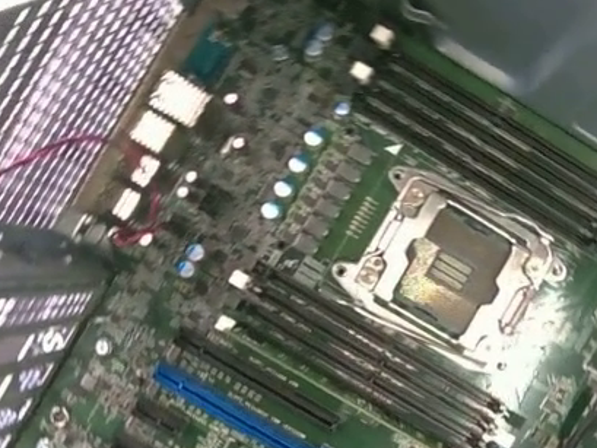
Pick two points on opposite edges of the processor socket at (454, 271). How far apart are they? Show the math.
Actual size ≈ 8.5 cm
Endpoints: (380, 227), (524, 313)
Apparent size = √((524 - 380)² + (313 - 227)²) = 168 px
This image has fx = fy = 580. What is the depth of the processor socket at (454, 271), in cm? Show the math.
Depth = focal length × actual size / apparent size = 580 × 8.5 / 168 = 29.3 cm
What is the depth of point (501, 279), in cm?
29.2
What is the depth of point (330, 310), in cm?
28.8
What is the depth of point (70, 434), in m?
0.290
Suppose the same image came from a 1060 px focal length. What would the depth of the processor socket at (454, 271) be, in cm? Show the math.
Depth = focal length × actual size / apparent size = 1060 × 8.5 / 168 = 53.6 cm
